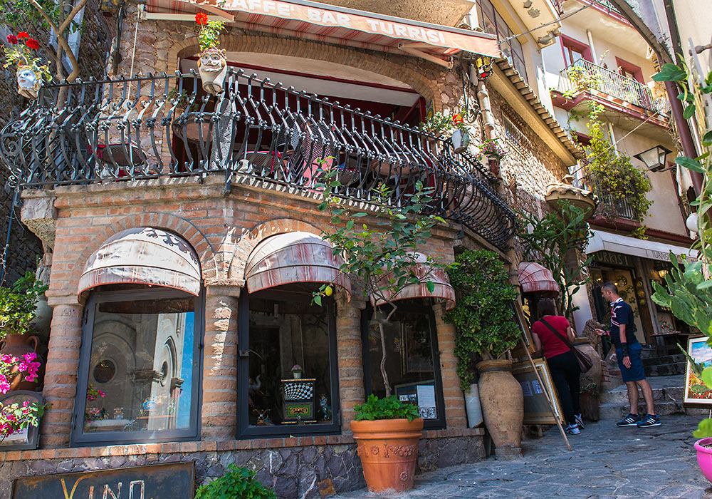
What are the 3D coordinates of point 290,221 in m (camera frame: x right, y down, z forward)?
(-0.80, -0.34, 6.61)

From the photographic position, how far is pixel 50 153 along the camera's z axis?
6.21 metres

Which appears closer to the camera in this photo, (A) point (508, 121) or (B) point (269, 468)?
(B) point (269, 468)

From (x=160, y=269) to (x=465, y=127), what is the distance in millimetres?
5724

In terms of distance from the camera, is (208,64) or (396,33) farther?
(396,33)

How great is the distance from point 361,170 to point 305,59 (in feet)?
8.42

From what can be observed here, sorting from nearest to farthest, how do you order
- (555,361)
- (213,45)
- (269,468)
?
(269,468)
(213,45)
(555,361)

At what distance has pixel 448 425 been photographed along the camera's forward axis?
685 cm

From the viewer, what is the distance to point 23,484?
506cm

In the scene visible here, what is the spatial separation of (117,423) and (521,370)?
16.5 ft

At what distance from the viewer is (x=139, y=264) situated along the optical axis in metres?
5.50

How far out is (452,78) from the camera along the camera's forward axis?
994cm

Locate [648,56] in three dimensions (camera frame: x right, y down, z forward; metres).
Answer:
(6.81, -4.47, 12.69)

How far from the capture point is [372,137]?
8320mm

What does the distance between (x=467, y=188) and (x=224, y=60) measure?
436cm

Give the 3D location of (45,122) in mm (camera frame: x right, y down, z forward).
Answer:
(-3741, -1533, 6590)

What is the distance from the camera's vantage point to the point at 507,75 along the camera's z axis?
36.1ft

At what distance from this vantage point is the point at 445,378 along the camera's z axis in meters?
7.11

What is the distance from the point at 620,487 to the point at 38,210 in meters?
6.60

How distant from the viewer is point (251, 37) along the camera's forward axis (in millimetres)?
8633

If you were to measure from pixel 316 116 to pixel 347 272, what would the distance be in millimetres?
4161

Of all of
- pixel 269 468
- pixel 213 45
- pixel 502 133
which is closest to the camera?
pixel 269 468

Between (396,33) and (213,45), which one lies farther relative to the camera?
(396,33)
